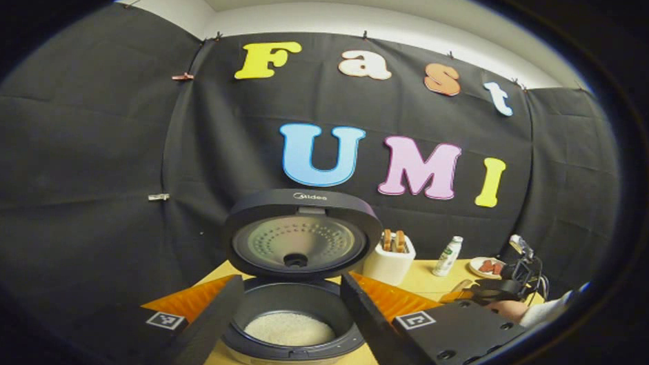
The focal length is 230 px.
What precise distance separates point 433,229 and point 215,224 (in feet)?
3.17

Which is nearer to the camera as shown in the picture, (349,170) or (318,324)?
(318,324)

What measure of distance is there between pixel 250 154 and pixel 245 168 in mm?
71

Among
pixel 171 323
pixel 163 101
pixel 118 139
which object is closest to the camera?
pixel 171 323

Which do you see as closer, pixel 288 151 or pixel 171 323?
pixel 171 323

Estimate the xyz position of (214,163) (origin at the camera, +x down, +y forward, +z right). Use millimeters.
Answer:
(-96, 835, -459)

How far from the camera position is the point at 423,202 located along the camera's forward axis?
0.85m

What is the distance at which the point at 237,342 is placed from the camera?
0.22 m

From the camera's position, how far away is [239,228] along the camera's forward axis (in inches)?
10.70

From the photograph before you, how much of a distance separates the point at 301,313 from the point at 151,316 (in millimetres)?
435

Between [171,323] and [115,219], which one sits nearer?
[171,323]

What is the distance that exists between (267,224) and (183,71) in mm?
1008

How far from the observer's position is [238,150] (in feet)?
2.75

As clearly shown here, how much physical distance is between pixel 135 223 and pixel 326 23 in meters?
1.35

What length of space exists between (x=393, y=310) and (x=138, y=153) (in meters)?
0.97

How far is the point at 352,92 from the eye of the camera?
2.718 feet

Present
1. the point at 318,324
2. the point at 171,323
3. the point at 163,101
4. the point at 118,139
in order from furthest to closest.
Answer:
the point at 163,101
the point at 118,139
the point at 318,324
the point at 171,323

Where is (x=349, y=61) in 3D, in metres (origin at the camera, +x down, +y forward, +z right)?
(-0.584, 0.809, 0.126)

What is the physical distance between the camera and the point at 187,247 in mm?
891

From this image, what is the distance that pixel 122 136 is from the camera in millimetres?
543

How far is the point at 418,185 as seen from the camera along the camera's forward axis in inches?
33.29

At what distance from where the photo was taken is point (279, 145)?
2.804ft

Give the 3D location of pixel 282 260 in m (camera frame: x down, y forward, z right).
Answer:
(0.160, 0.368, -0.073)
